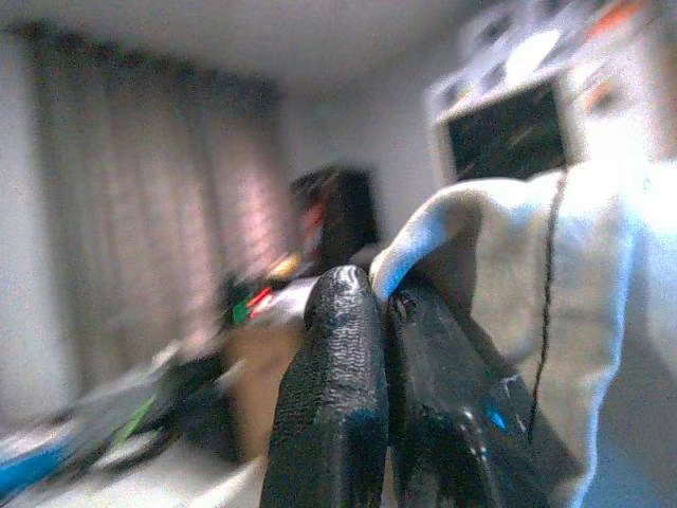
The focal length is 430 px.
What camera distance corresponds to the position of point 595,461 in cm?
7.0

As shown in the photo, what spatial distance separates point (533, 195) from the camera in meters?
0.085

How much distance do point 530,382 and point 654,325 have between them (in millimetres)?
27

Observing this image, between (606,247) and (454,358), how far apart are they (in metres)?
0.036

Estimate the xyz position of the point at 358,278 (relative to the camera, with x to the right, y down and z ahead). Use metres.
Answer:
(0.003, 0.004, 0.081)

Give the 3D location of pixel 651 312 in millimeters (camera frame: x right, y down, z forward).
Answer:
(58, 10, 81)

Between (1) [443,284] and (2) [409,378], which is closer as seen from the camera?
(2) [409,378]

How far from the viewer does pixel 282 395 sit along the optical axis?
2.55 inches

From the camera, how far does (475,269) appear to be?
87mm

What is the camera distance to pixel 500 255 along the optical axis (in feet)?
0.277

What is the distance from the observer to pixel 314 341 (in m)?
0.069

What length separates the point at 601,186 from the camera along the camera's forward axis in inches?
3.22

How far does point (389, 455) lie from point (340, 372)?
0.048 ft

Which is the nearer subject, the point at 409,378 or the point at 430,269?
the point at 409,378

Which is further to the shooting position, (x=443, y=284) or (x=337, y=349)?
(x=443, y=284)

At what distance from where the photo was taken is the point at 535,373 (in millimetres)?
77

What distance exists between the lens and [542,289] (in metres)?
0.079

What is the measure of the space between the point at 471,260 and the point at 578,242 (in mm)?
20

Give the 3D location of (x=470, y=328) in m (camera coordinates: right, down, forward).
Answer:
(0.025, 0.014, 0.085)

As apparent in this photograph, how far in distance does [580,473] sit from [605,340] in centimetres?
2.2
